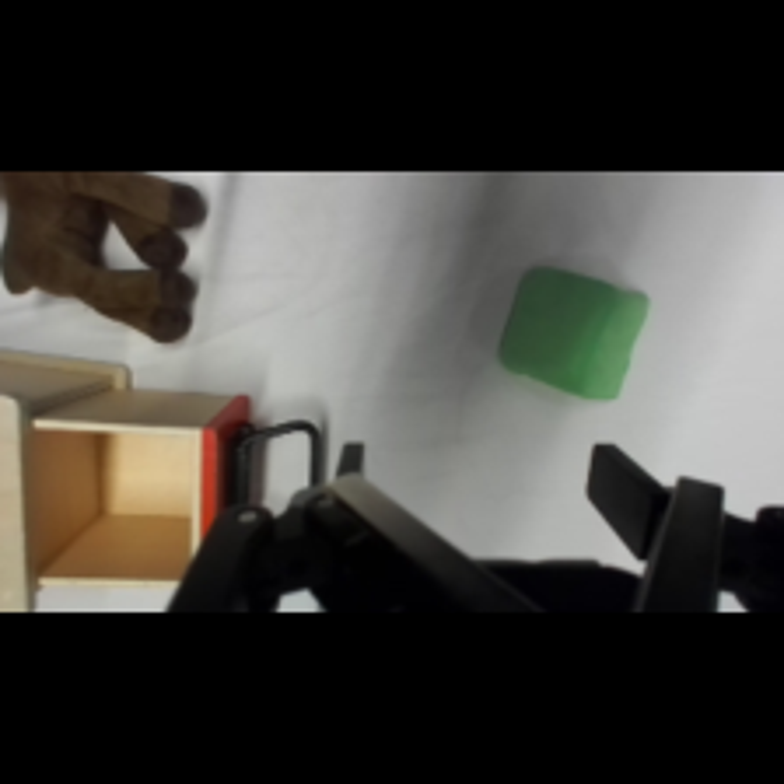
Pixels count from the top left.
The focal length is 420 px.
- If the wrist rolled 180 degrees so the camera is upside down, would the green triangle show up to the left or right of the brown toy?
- Left
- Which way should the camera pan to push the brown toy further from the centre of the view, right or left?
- Right
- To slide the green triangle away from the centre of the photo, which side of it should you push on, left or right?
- Left
